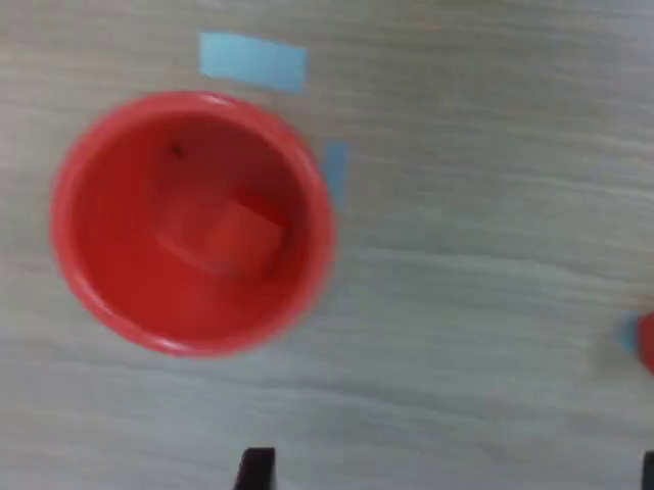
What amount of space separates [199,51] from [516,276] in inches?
6.72

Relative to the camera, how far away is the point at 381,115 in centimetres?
26.6

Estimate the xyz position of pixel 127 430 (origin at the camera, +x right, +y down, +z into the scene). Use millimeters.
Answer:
(-102, 94, 323)

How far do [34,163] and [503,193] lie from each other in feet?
0.68

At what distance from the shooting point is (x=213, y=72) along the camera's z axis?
0.26m

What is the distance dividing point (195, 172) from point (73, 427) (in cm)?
15.4

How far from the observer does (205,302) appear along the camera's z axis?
0.834ft

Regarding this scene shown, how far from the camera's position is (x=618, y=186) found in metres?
0.27

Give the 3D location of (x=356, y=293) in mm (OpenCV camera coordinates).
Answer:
(14, 22, 294)

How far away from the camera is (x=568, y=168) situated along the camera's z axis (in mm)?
271

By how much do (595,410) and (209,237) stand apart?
205mm

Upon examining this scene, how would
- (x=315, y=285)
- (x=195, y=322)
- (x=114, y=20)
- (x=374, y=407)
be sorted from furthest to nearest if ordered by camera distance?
1. (x=374, y=407)
2. (x=114, y=20)
3. (x=195, y=322)
4. (x=315, y=285)

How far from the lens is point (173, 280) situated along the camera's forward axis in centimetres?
26.9

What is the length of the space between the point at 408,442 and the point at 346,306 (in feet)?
0.27

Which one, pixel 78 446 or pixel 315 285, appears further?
pixel 78 446

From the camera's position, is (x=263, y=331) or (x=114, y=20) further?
(x=114, y=20)

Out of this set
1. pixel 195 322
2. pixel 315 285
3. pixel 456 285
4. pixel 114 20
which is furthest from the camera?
pixel 456 285

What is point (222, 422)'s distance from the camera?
0.32m

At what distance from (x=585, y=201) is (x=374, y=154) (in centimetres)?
9.4

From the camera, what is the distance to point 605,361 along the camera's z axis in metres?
0.30

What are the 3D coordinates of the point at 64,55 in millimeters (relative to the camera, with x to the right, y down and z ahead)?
(-109, -80, 263)

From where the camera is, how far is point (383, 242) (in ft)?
0.94

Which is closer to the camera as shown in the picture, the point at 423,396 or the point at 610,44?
the point at 610,44
